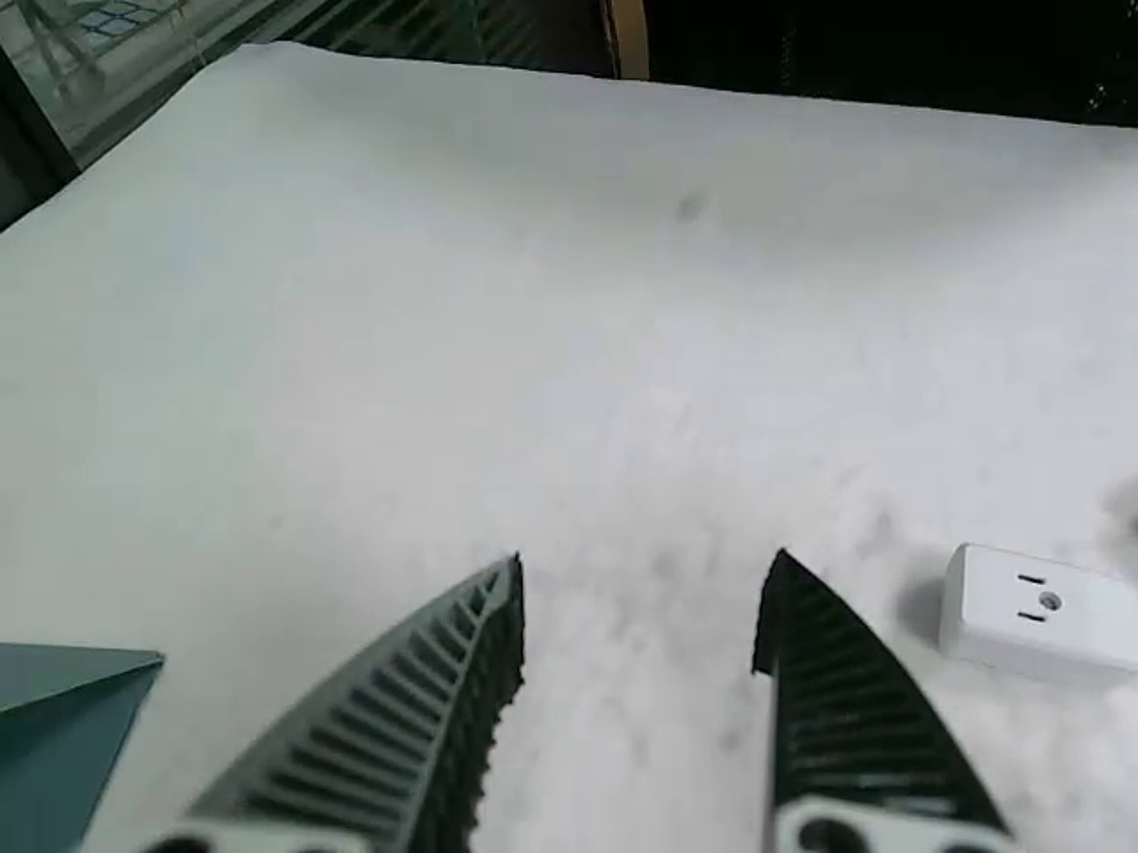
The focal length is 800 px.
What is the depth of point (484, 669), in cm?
10.7
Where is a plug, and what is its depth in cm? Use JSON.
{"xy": [1037, 617], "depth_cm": 22.5}
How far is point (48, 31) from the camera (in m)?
0.47
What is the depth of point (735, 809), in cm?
21.9
